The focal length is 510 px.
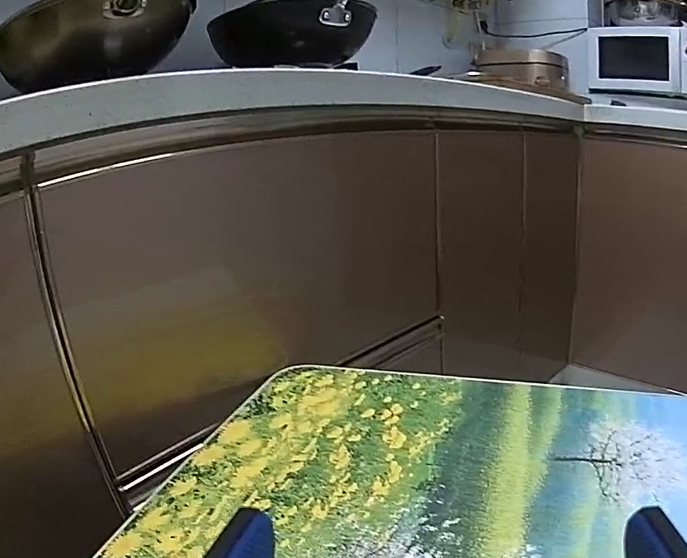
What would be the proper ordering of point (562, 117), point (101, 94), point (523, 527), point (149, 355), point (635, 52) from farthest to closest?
point (635, 52) → point (562, 117) → point (149, 355) → point (101, 94) → point (523, 527)

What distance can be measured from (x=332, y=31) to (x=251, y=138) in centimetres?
41.4

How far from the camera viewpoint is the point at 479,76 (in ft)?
4.185

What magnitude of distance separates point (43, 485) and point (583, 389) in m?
0.569

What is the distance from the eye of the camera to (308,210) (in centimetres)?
61.5

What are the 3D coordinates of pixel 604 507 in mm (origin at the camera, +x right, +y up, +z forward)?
(192, -168, 312)

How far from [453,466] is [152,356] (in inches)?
12.51

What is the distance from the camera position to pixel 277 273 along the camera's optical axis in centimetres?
59.6

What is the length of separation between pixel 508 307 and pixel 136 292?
2.503 feet

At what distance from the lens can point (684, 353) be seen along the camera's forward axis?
105.2 centimetres

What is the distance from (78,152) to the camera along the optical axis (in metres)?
0.410

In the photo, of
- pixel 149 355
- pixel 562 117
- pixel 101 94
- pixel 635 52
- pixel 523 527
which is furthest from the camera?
pixel 635 52

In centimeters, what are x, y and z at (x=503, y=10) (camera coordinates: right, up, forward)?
(55.2, 108.1, 172.2)

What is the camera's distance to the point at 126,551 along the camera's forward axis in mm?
336

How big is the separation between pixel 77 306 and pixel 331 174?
33.8 centimetres

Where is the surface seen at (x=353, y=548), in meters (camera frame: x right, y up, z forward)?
(0.001, -0.186, 0.319)

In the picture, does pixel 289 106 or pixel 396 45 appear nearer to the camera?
pixel 289 106

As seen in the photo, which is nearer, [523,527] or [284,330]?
[523,527]

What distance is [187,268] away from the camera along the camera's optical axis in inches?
20.19

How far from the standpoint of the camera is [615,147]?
42.81 inches

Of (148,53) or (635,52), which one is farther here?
(635,52)

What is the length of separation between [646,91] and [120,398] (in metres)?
1.717

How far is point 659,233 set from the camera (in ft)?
3.439
